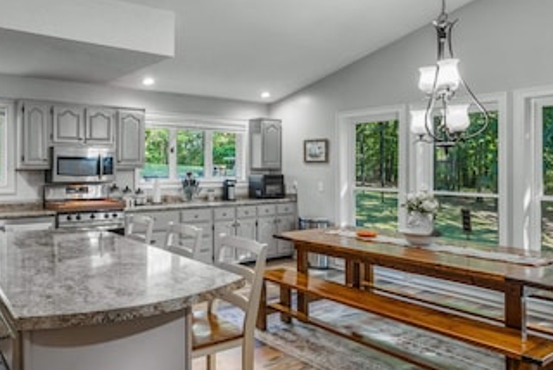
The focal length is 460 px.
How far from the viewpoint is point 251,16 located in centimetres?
425

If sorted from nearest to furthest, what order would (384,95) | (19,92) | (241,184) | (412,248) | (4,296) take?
(4,296)
(412,248)
(19,92)
(384,95)
(241,184)

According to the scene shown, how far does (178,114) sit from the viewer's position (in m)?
6.15

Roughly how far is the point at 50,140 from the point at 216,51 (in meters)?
2.02

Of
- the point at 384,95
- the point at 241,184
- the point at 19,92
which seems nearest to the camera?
the point at 19,92

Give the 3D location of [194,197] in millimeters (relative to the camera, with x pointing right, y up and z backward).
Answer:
(-1163, -166, -6272)

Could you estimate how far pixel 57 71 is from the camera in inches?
174

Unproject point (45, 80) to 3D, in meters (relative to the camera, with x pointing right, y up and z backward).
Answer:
(-2.59, 1.17, -4.78)

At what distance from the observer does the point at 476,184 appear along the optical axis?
512 centimetres

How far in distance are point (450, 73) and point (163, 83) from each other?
3.55m

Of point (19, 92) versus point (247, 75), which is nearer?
point (19, 92)

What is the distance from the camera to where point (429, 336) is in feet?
13.0

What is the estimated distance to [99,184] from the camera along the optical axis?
16.8ft

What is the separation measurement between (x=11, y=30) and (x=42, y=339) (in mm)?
2448

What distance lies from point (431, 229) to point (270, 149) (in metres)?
3.37

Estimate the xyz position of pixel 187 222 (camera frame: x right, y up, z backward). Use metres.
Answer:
(-1.12, -0.44, -5.61)

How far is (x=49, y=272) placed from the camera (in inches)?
75.3

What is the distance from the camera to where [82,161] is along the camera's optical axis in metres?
4.86

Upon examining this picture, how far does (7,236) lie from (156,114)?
3.37m

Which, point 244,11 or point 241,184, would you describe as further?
point 241,184

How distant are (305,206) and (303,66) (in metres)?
2.00

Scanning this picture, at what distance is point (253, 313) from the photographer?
223 centimetres
